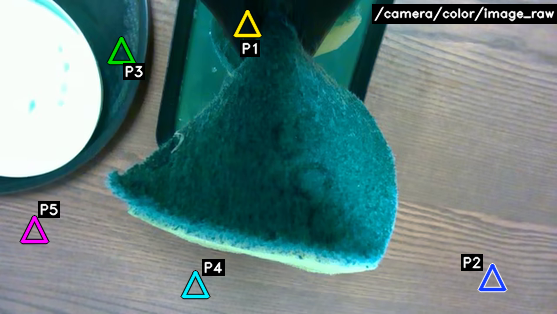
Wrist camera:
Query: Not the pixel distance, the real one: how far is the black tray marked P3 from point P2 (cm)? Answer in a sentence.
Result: The segment joining the black tray marked P3 and point P2 has a length of 53.0 centimetres.
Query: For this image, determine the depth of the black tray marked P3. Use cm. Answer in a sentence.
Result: The black tray marked P3 has a depth from the camera of 28.0 centimetres.
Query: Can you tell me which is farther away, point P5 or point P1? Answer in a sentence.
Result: Of point P5 and point P1, the camera is farther from point P5.
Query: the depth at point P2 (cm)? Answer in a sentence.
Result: Point P2 has a depth from the camera of 37.8 centimetres.
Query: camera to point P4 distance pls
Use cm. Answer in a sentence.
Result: Point P4 lies at roughly 35.3 centimetres from the camera.
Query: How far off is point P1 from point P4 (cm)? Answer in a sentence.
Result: The actual distance between point P4 and point P1 is close to 35.9 centimetres.
